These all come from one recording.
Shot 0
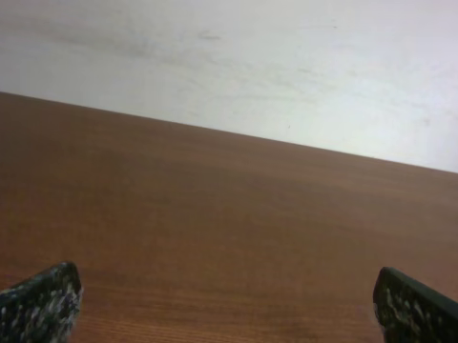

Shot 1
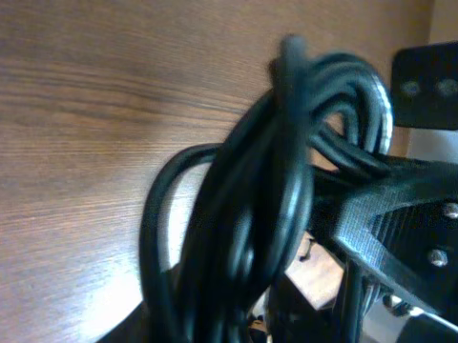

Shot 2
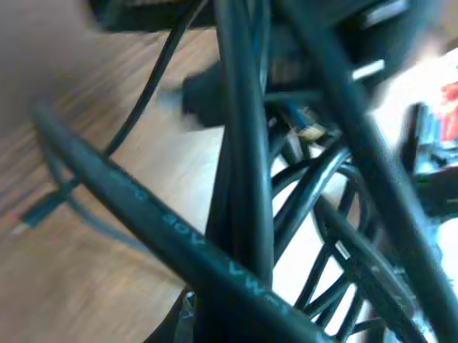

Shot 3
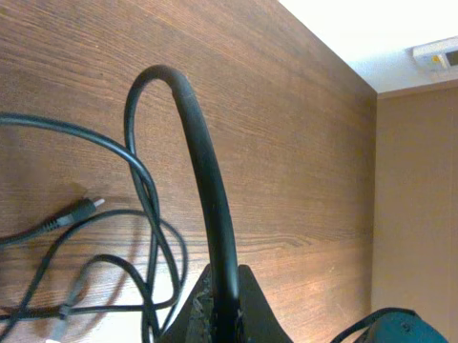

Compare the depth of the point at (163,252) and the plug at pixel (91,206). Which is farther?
point at (163,252)
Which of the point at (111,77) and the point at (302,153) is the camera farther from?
point at (302,153)
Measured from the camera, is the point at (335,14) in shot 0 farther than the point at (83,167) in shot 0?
yes
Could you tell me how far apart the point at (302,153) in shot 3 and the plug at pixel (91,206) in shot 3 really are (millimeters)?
395
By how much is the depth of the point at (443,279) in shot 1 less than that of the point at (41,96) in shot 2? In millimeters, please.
90
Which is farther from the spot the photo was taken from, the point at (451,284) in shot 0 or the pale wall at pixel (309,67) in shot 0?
pale wall at pixel (309,67) in shot 0
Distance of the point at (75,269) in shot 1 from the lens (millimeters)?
242
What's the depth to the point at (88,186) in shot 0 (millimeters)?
394
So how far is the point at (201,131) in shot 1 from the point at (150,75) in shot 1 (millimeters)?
74
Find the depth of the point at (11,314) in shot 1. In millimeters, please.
216
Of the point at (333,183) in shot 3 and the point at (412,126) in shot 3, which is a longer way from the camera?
point at (412,126) in shot 3
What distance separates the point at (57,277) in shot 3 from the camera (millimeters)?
270
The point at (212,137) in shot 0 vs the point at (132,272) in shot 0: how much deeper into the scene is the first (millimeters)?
292
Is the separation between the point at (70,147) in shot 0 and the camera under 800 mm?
yes
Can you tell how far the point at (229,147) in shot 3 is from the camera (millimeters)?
434
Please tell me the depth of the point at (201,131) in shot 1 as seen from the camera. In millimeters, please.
309
